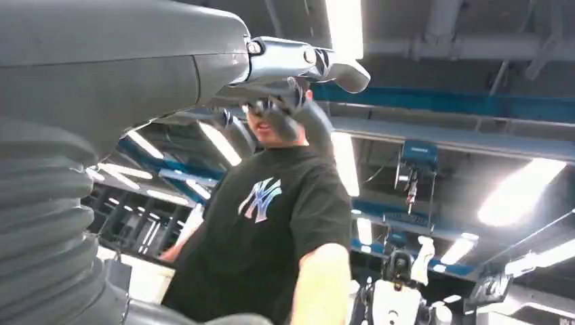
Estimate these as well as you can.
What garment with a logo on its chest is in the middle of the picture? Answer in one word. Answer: Shirt
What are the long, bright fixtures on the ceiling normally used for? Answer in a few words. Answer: Lighting the room
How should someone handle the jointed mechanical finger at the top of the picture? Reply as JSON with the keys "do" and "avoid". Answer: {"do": "stop the robot before touching it and move it gently", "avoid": "forcing or twisting the joints"}
Say the depth of the black shirt @ column 261, row 237. Report lengths in meters. No need to be exact. Answer: 0.65m.
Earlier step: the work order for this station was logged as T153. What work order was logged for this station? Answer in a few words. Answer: Work order T153
